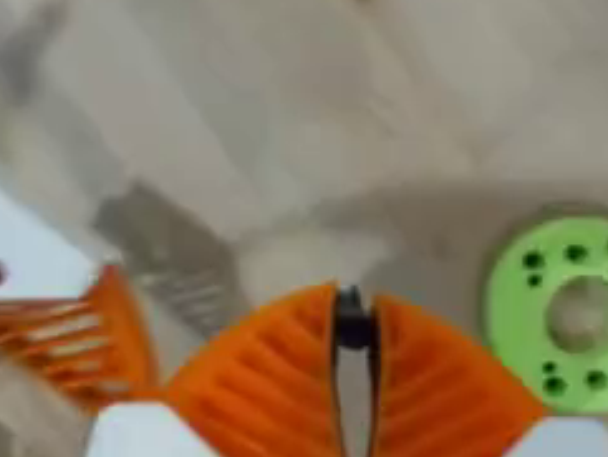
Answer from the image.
- Is pixel <109, 311> in front of pixel <359, 99>, as seen from the camera? Answer yes or no.
- yes
- Pixel <561, 326> is how far from the camera? Give it in centimetres.
- 42.7cm
- How far does pixel <450, 41> lie from the point of view of this shot? Give it in centimetres.
- 42.6cm
- how far apart pixel <182, 342> and pixel <109, 311>
Give it in centimetres.
- 17.2cm
- In this picture, how far from the camera is pixel <351, 256>? Give it in centimetres.
- 43.5cm
- How far is pixel <351, 256> to pixel <561, 326>? Give it in centimetres.
- 10.4cm
- What is the distance between the camera and pixel <182, 342>? Give it in centimetres.
- 44.5cm
- how far away is pixel <29, 1> from the camera in this shot
Give it in centimetres.
- 44.4cm
